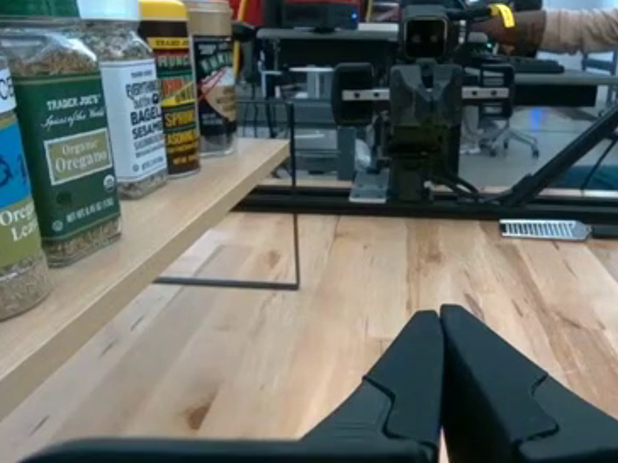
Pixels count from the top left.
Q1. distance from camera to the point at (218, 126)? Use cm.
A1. roughly 43.2 cm

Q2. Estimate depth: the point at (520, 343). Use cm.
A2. roughly 44.1 cm

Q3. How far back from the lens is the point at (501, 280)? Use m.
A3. roughly 0.558 m

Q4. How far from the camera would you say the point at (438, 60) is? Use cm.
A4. roughly 57.6 cm

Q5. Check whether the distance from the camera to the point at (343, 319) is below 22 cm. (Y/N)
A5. N

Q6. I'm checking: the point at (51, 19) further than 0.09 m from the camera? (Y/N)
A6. Y

